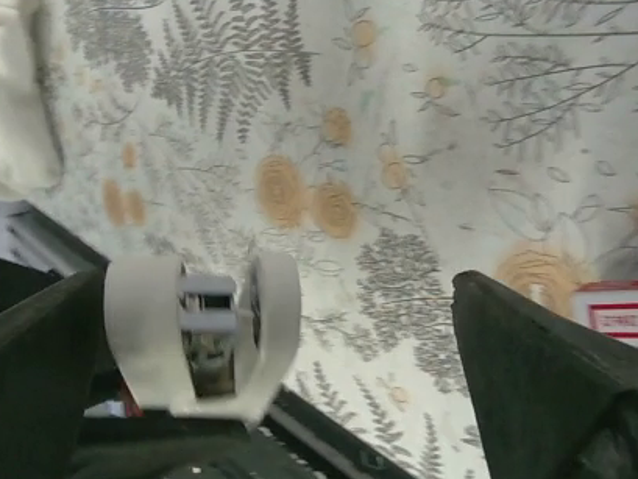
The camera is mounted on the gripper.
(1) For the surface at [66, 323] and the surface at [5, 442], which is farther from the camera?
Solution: surface at [66, 323]
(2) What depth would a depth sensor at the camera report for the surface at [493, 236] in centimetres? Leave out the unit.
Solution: 23.2
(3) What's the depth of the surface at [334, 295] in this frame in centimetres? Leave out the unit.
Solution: 30.6
